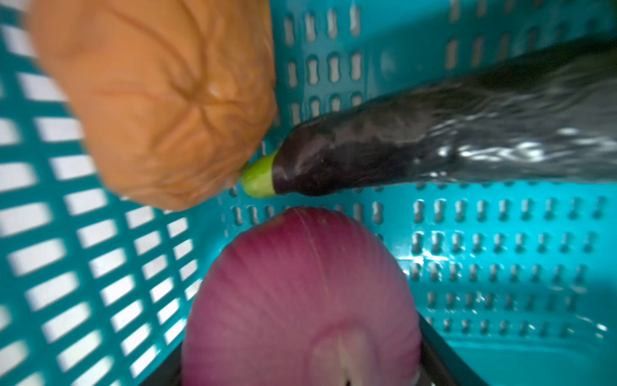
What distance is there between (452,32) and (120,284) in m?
0.151

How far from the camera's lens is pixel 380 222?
105 millimetres

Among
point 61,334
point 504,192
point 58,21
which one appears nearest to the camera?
point 58,21

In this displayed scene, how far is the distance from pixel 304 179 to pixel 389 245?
0.196 feet

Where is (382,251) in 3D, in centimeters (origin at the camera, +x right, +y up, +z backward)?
(2.3, -1.9, -6.9)

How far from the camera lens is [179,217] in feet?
0.327

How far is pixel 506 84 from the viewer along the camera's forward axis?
0.056 meters

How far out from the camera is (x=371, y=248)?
0.221 feet

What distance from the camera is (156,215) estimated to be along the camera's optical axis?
90mm

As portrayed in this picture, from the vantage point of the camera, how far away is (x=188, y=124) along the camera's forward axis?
49 mm

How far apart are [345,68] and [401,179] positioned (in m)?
0.051

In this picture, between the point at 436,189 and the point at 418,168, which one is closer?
the point at 418,168

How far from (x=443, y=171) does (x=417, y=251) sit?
0.177ft

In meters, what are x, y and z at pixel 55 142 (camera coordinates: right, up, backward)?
(-0.075, 0.013, -0.063)

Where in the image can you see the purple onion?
[300, 293]

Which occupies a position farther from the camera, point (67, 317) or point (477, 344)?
point (477, 344)

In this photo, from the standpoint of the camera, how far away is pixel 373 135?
0.066 metres

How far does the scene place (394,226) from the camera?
0.104 meters
